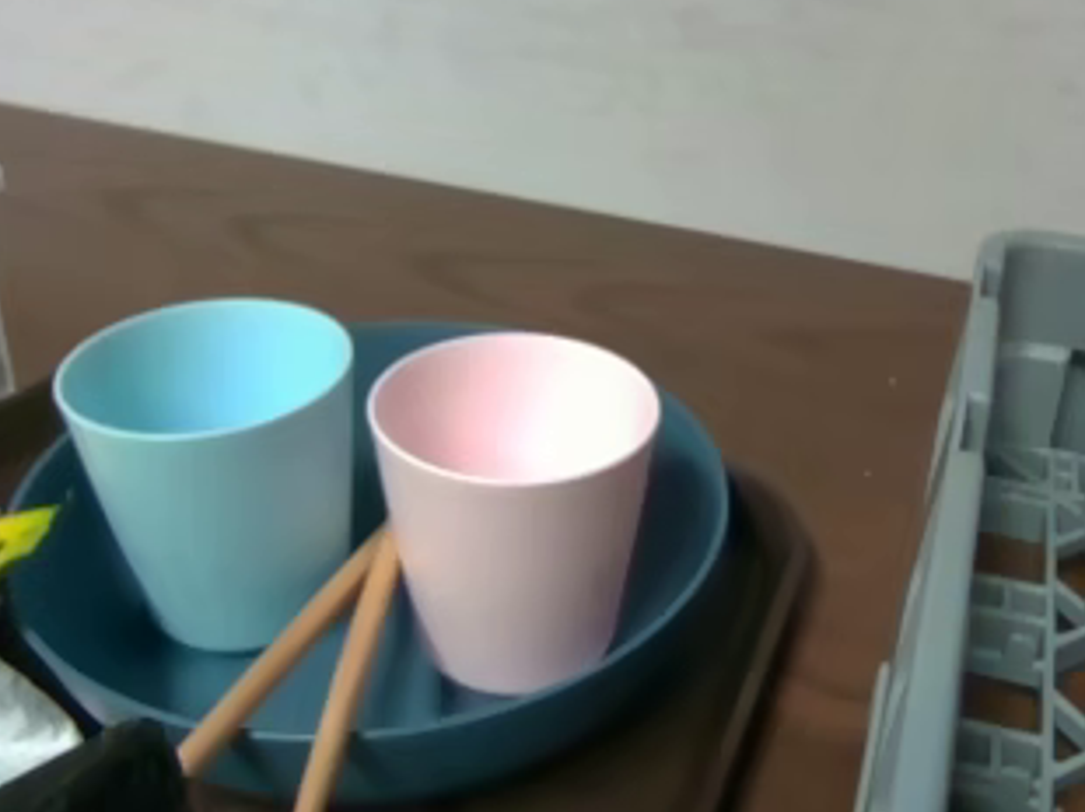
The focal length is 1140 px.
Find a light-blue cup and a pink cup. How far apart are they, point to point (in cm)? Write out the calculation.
Light-blue cup: at (204, 393), depth ≈ 33.2 cm
Pink cup: at (516, 411), depth ≈ 32.8 cm
Gap across the image ≈ 9.3 cm
Depth gap = 33.2 - 32.8 = 0.4 cm
Straight-line distance = √(gap across the image² + depth gap²) = √(9.3² + 0.4²) = 9.3 cm
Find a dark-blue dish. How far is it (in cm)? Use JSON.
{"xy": [446, 736], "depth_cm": 26.6}
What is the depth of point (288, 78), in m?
0.673
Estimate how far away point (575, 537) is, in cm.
27.9
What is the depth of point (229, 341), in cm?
33.2
